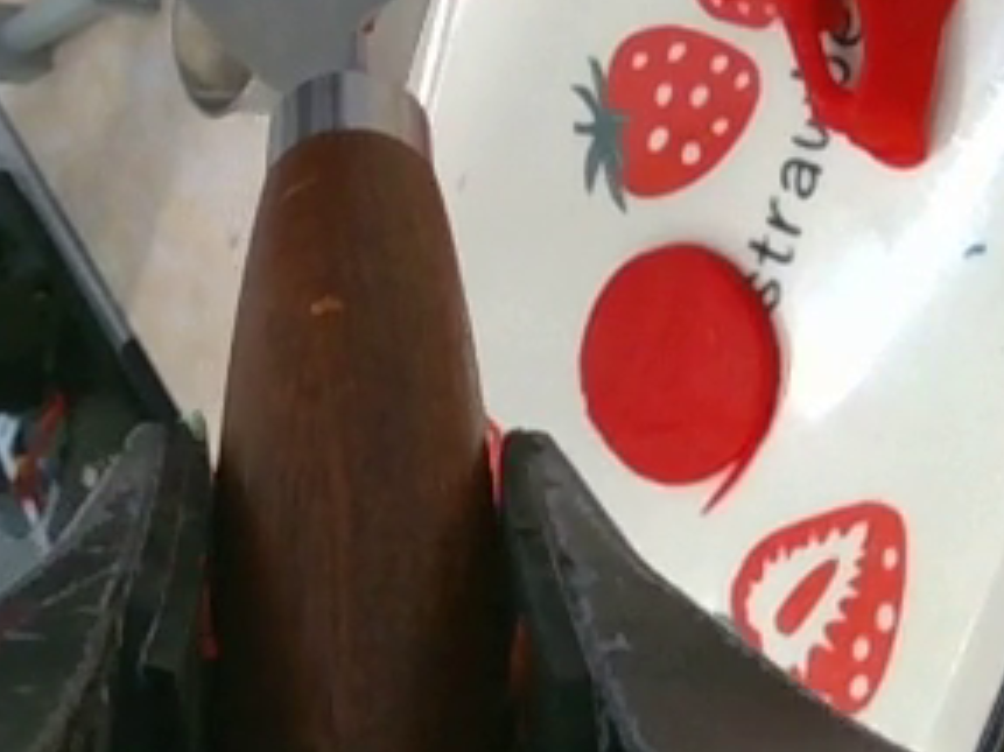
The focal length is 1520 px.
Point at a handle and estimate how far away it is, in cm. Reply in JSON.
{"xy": [358, 575], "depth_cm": 12.2}
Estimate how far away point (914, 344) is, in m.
0.346
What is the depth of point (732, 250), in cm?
38.8
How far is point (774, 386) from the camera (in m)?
0.375
